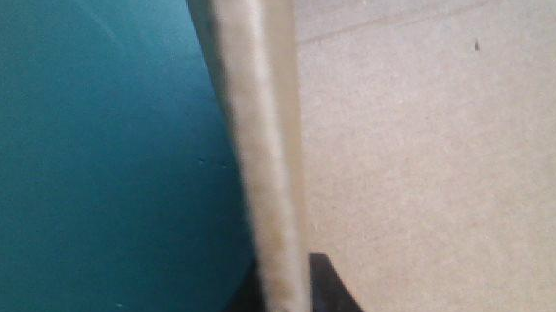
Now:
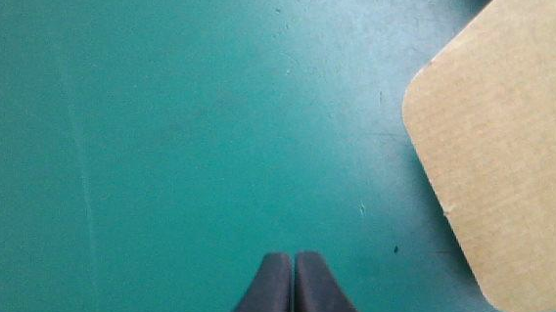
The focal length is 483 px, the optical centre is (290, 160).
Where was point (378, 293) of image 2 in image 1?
out of view
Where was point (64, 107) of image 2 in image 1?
out of view
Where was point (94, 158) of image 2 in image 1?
out of view
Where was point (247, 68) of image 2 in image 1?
out of view
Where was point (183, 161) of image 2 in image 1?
out of view
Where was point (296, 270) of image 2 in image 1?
on the gripper
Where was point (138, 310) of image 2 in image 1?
out of view
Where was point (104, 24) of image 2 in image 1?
out of view
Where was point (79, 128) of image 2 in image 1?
out of view
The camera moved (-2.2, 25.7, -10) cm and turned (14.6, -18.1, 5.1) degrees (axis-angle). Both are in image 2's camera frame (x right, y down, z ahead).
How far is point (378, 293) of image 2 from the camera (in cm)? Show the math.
Match in image 1: out of view, so can't triangulate
Depth by eye ≈ 28.4 cm
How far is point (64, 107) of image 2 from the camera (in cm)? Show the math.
Match in image 1: out of view, so can't triangulate
Depth by eye ≈ 35.0 cm
